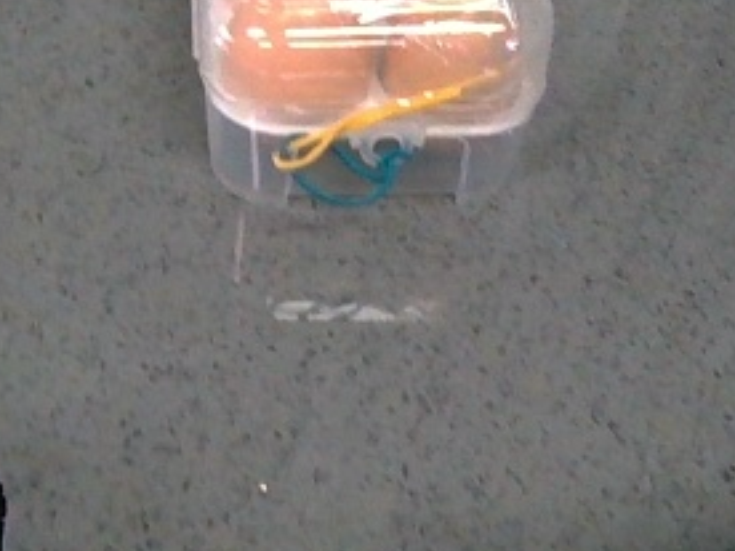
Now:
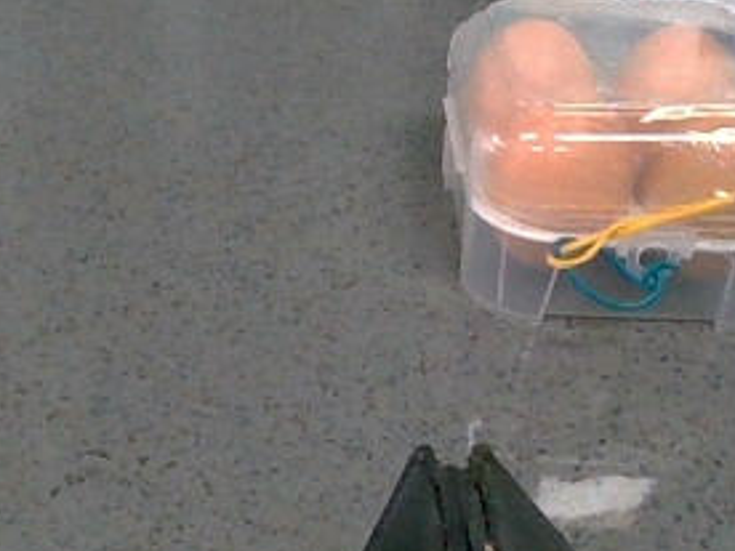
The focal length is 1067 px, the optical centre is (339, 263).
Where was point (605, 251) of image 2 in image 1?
[335, 146]
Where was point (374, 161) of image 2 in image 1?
[134, 17]
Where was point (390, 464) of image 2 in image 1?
[122, 373]
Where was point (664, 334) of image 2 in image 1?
[406, 209]
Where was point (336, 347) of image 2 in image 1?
[78, 245]
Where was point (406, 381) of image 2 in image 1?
[145, 280]
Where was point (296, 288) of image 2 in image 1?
[41, 179]
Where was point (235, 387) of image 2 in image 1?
out of view
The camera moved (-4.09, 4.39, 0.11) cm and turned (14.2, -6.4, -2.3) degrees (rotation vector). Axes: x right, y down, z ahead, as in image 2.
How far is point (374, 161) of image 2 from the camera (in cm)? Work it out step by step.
Same point in image 1: (134, 17)
Lens distortion: small
Without the rotation = (134, 17) rotated by (-14.2, 6.4, 2.3) degrees = (264, 282)
Disparity in y = 282 - 161 = 121 px
Pixels from centre = 282 - 263 = 19 px
Depth = (focal length × move down - pixels from centre × move ahead) / disparity = (1067 × 4.39 - 19 × 0.11) / 121 = (4684.13 - 2.09) / 121 = 4682.04 / 121 = 38.7 cm
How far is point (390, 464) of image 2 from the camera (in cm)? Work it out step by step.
Same point in image 1: (122, 373)
Lens distortion: small
Without the rotation = (122, 373) rotated by (-14.2, 6.4, 2.3) degrees = (226, 642)
Disparity in y = 642 - 464 = 178 px
Pixels from centre = 642 - 263 = 379 px
Depth = (focal length × move down - pixels from centre × move ahead) / disparity = (1067 × 4.39 - 379 × 0.11) / 178 = (4684.13 - 41.69) / 178 = 4642.44 / 178 = 26.1 cm
